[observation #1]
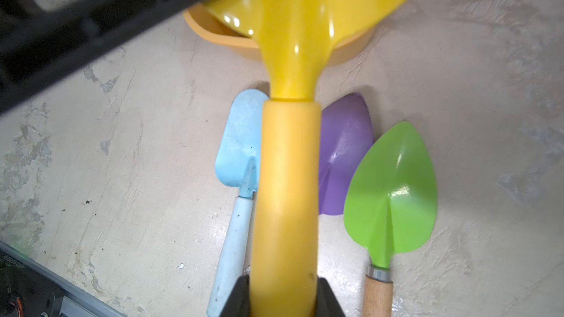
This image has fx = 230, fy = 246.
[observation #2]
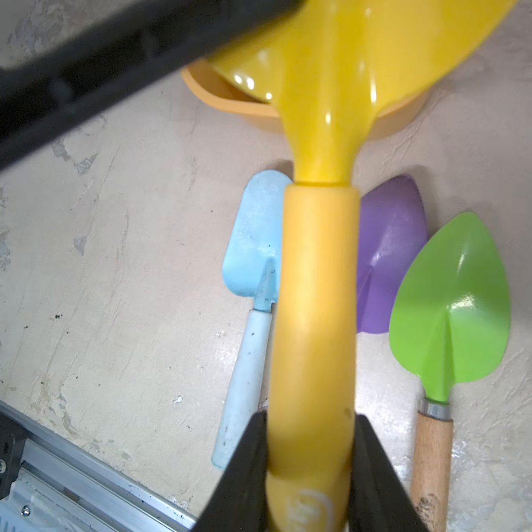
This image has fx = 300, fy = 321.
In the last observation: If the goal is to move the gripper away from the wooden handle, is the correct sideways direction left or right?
left
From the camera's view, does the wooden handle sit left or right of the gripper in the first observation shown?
right
